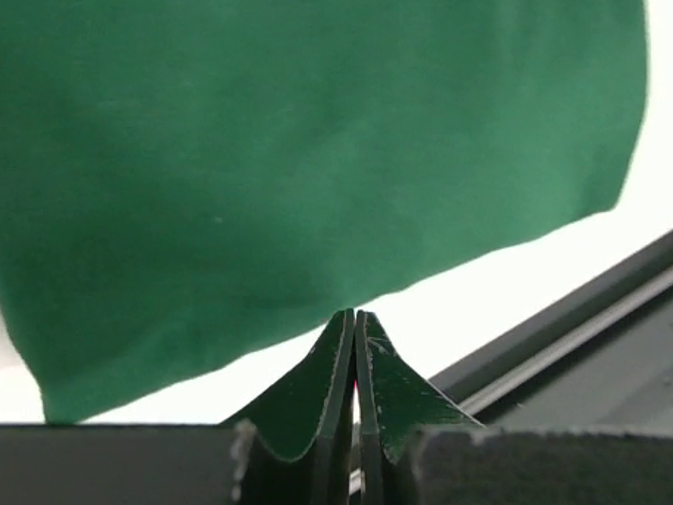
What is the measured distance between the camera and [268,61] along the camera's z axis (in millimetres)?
142

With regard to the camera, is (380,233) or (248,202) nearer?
(248,202)

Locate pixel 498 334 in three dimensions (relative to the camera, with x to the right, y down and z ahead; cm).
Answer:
(6.8, 3.6, 24.3)

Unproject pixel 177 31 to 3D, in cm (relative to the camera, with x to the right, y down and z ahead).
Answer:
(-3.6, -4.9, 13.0)

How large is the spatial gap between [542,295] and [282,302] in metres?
0.141

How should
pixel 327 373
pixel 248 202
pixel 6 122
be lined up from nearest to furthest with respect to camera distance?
pixel 327 373 < pixel 6 122 < pixel 248 202

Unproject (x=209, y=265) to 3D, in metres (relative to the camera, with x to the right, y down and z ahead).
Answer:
(-0.032, 0.004, 0.142)

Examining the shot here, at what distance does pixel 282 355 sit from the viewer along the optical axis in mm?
194

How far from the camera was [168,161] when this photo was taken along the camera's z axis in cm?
13.2

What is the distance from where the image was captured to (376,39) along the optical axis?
6.23 inches

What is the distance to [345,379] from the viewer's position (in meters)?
0.097

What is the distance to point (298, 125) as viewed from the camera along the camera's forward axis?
14.7cm

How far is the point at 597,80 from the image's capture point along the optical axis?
0.202m

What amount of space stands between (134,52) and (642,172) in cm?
22.6

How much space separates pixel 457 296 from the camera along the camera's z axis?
225 millimetres

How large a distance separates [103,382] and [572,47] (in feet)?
0.589

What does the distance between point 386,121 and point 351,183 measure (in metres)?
0.021

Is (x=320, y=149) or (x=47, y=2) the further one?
(x=320, y=149)

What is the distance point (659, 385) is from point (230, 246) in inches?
10.52

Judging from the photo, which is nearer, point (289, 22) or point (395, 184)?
point (289, 22)

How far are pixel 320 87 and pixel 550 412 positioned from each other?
0.197 metres

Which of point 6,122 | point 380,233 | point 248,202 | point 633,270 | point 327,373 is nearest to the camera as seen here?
point 327,373

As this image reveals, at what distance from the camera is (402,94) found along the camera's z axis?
6.54 inches
